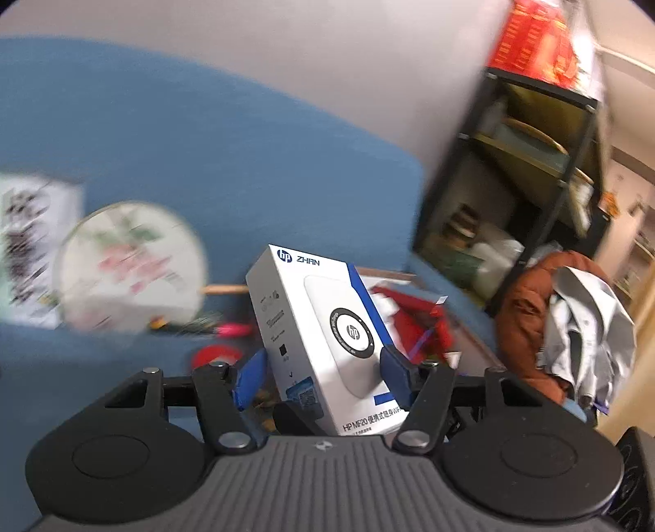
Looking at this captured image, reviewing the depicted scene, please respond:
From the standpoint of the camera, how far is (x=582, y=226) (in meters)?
0.61

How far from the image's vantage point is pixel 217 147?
1.095ft

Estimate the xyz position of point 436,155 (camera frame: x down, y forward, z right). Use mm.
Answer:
(-289, 643, 267)

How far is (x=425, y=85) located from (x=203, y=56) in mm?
444

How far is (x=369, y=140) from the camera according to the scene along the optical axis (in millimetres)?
472

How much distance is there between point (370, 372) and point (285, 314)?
51 mm

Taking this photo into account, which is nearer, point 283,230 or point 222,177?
point 222,177

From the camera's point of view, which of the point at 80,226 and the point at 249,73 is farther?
the point at 249,73

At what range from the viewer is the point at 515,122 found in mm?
497

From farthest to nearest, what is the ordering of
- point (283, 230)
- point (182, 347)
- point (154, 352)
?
point (283, 230) > point (182, 347) > point (154, 352)

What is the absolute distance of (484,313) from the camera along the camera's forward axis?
0.54m

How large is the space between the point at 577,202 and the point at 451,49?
17.62 inches

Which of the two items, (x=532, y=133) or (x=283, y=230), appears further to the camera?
(x=532, y=133)

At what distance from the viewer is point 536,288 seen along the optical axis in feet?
1.46

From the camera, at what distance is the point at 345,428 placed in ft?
0.39

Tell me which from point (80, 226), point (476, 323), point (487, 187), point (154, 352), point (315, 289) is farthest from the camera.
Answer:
point (487, 187)

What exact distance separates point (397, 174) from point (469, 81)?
36.1 centimetres

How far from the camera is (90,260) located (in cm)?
28.0

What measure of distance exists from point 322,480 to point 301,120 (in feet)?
1.42

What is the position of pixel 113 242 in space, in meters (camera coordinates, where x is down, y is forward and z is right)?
(-0.041, 0.290, -0.243)

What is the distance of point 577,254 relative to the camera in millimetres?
507

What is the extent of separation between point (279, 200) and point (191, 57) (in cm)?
26.1

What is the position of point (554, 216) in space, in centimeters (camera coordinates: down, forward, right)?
(-11.6, 44.6, 43.8)
